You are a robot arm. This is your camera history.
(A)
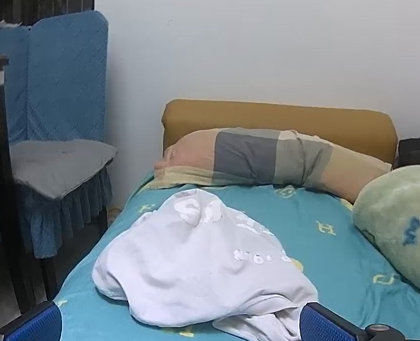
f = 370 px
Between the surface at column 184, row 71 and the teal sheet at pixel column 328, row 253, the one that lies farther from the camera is the surface at column 184, row 71.
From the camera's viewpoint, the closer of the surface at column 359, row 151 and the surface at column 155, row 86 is the surface at column 359, row 151.
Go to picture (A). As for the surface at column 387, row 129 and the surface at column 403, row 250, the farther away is the surface at column 387, row 129.
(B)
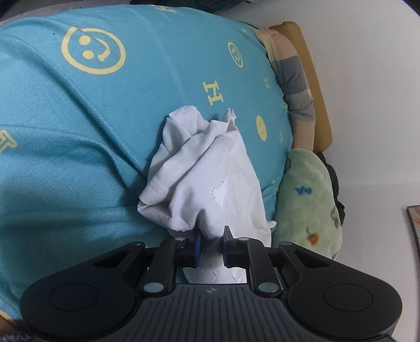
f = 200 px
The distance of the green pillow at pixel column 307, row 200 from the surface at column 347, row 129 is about 0.9m.
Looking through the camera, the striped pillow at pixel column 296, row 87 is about 0.7m away.
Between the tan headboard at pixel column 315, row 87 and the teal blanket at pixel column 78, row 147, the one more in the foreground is the teal blanket.
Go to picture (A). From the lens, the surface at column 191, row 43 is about 1.3m away.
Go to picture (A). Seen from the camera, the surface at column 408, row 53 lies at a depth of 1.2m.
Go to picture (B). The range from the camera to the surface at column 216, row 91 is 0.3m.
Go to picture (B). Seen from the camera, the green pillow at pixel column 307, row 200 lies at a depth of 0.5m.
